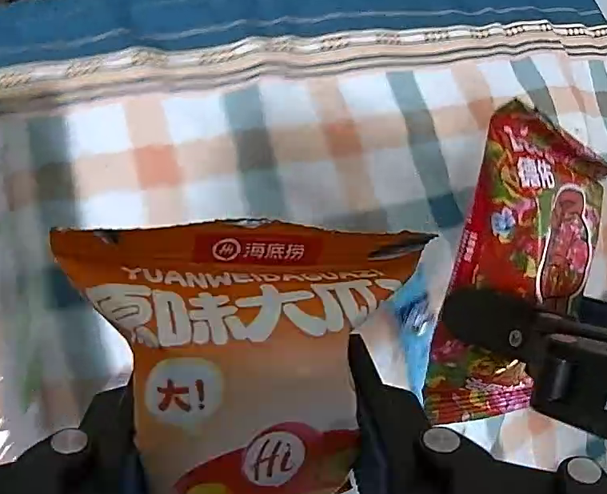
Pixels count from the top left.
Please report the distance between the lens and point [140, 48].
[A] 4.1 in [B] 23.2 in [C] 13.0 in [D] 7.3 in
C

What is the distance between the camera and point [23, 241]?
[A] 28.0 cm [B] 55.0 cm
A

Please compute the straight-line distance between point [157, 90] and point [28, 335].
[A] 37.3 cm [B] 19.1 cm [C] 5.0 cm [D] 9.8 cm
B

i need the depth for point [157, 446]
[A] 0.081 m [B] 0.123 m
A

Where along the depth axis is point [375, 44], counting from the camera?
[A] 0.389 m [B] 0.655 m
A

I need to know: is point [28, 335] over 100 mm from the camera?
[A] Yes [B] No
A

